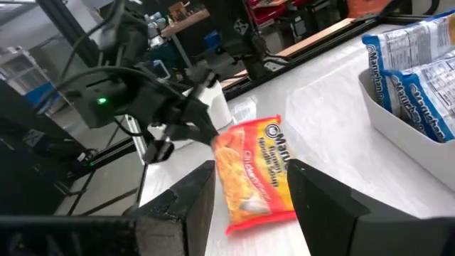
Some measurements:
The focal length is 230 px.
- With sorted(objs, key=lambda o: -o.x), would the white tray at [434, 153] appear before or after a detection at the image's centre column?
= before
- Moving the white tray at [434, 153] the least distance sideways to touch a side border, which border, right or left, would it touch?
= right
